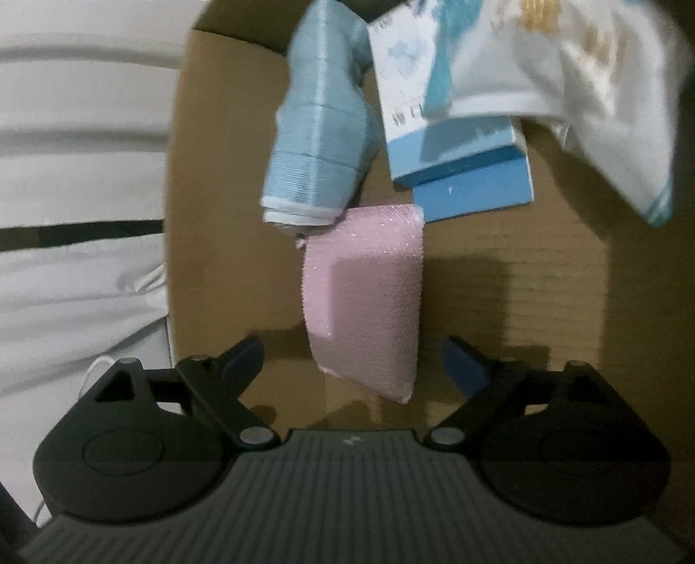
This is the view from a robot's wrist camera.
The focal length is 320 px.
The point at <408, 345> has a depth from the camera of 8 in.
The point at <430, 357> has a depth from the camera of 8 in.
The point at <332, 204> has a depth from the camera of 8 in.
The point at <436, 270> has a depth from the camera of 8 in.
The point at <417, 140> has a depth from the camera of 7 in.
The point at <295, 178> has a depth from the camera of 8 in.
